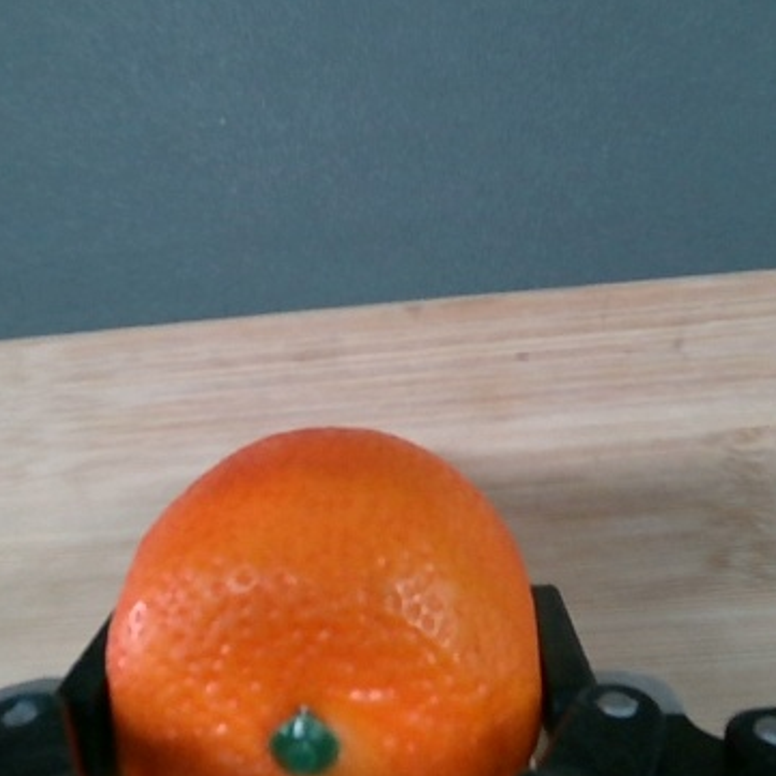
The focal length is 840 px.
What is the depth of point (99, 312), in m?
0.208
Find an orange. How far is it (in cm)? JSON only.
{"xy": [321, 658], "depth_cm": 10.8}
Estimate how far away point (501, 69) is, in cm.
20.1
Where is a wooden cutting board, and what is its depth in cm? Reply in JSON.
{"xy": [742, 463], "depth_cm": 18.7}
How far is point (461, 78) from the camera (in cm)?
20.1
